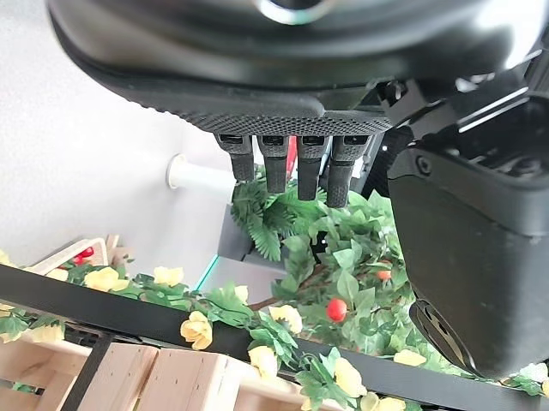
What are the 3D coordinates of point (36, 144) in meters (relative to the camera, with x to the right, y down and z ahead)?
(-0.796, -0.221, 0.834)

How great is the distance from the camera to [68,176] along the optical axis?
0.98 m

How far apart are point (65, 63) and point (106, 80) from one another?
116.6cm

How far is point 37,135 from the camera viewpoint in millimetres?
831

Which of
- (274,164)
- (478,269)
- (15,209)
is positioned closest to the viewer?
(478,269)

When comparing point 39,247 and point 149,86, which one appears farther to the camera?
point 39,247

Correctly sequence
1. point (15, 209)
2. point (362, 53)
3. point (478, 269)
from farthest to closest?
point (15, 209), point (478, 269), point (362, 53)

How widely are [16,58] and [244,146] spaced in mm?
1006

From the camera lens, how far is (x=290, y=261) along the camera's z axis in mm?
1217

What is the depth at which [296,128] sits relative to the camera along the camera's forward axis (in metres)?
0.09

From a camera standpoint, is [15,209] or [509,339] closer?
[509,339]

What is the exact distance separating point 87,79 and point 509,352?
131.9cm

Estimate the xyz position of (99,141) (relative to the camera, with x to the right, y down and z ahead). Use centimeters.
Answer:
(-78.2, -30.3, 110.3)

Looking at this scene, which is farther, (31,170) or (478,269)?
(31,170)

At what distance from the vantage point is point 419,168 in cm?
7.2

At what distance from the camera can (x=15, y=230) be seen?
827 millimetres

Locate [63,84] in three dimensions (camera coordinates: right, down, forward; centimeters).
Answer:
(-74.6, -43.3, 87.9)

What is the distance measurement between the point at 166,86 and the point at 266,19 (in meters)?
0.03

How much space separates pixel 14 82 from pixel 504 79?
109.8cm

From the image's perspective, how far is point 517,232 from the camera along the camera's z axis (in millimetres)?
58

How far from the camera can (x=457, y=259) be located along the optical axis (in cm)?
7.5

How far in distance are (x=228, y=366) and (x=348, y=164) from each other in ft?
0.52

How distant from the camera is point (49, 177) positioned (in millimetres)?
907
